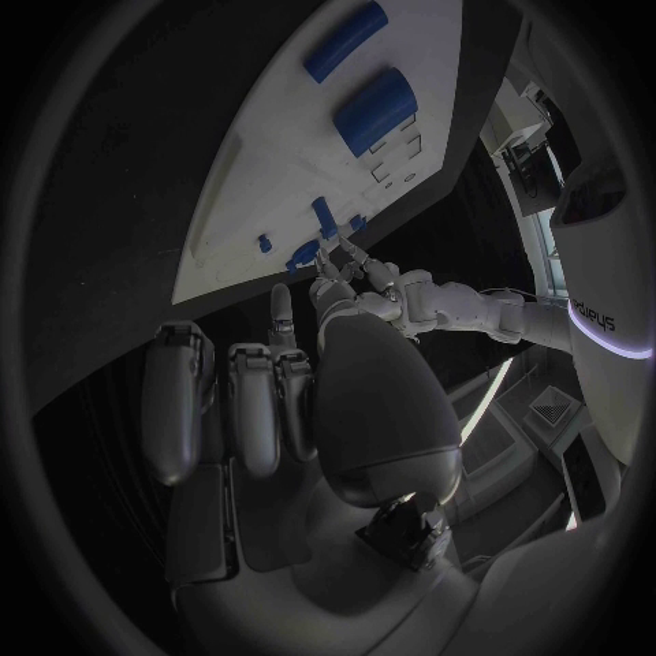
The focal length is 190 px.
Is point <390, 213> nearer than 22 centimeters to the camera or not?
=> No
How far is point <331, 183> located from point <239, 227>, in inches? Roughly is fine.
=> Roughly 4 inches
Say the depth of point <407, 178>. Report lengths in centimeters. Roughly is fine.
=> Roughly 26 centimeters
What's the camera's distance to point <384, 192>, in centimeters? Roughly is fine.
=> Roughly 28 centimeters
